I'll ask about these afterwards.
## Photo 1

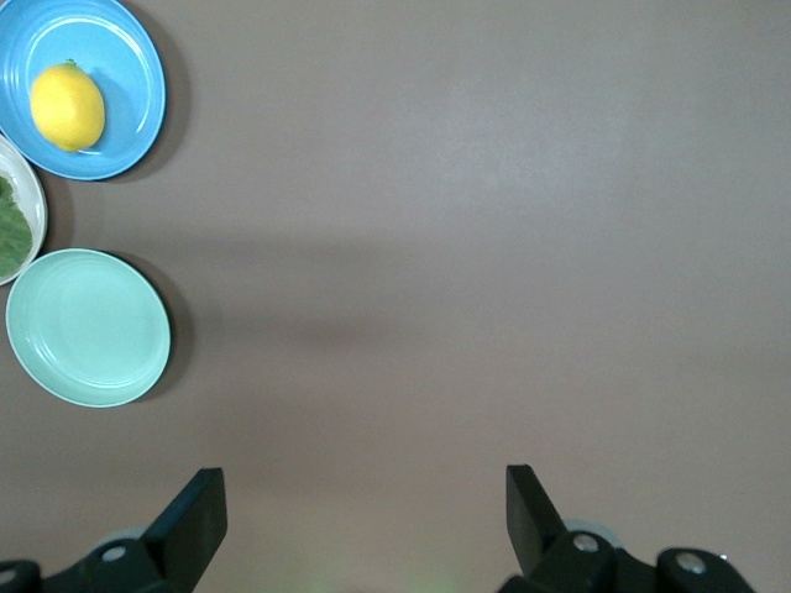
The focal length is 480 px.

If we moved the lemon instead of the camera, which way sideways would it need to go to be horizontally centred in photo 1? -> Right.
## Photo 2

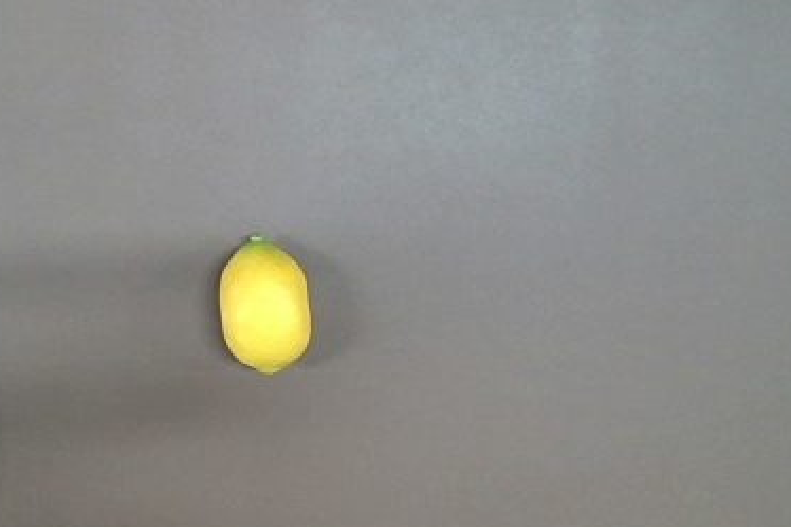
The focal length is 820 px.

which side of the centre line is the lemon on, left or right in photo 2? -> Left.
